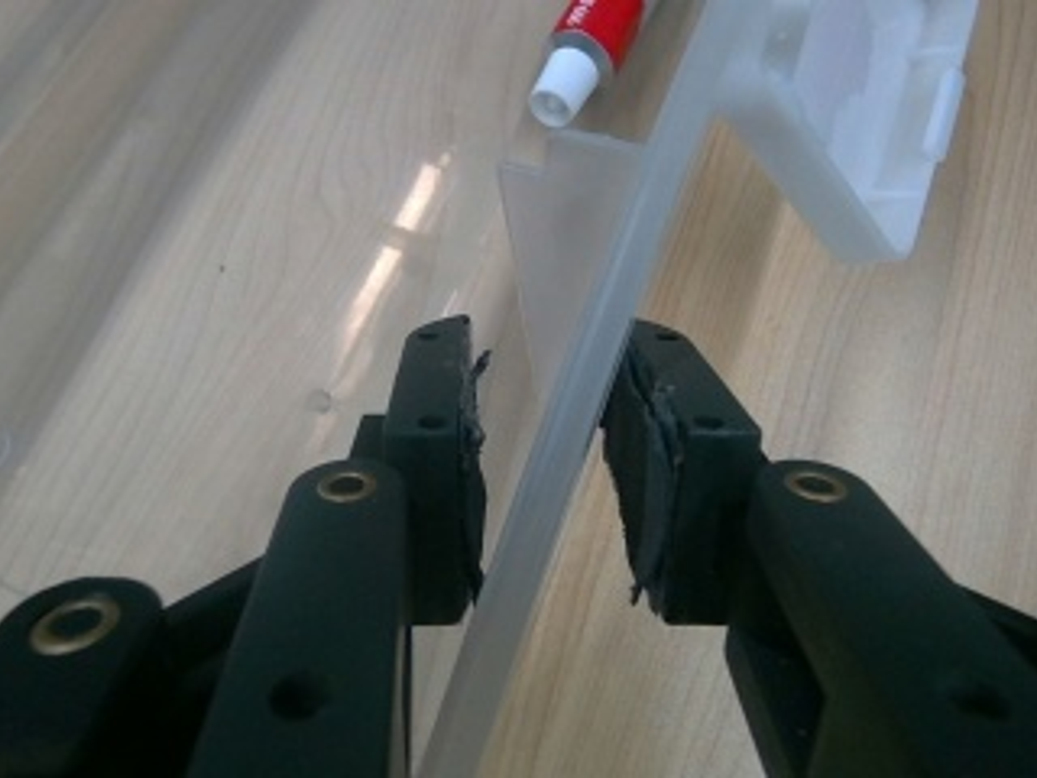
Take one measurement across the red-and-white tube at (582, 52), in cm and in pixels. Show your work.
Real size ~ 1.9 cm
Edges: (551, 34), (613, 70)
Apparent size = sqrt((613 - 551)**2 + (70 - 34)**2) = 72 px
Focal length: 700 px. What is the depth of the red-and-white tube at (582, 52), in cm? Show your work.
Depth = focal length * real size / apparent size = 700 * 1.9 / 72 = 18.5 cm
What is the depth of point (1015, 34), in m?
0.199
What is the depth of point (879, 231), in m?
0.119
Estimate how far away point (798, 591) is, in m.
0.063
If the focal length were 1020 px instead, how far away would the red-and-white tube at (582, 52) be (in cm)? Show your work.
Depth = focal length * real size / apparent size = 1020 * 1.9 / 72 = 26.9 cm
